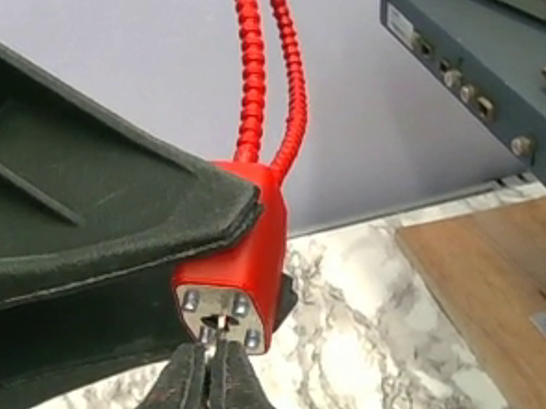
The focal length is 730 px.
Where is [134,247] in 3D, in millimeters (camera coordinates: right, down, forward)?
(-27, 8, 139)

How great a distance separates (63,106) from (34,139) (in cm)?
1.0

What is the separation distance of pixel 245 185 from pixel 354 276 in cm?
64.5

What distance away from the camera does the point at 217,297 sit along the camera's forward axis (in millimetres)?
141

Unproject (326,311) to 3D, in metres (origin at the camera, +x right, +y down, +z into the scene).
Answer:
(0.054, 0.110, 0.736)

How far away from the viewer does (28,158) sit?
16.1 cm

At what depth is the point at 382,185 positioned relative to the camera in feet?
2.977

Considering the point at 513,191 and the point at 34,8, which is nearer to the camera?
the point at 34,8

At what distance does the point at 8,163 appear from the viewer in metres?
0.161

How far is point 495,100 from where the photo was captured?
18.48 inches

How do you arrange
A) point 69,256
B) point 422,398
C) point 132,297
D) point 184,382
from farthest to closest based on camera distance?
point 422,398 > point 132,297 > point 69,256 > point 184,382

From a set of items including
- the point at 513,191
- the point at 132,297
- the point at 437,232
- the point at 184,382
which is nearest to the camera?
the point at 184,382

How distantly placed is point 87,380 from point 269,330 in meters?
0.053

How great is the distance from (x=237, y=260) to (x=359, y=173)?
0.752 metres

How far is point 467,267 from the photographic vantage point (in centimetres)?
76.3

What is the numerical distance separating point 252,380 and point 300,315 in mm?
624

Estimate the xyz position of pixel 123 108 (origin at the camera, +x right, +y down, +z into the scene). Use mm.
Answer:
(-152, -96, 740)

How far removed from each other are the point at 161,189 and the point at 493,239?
702mm

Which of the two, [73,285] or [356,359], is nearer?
[73,285]

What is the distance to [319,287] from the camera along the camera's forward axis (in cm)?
76.6

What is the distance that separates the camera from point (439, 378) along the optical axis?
2.165 ft

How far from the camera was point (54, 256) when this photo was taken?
5.55 inches
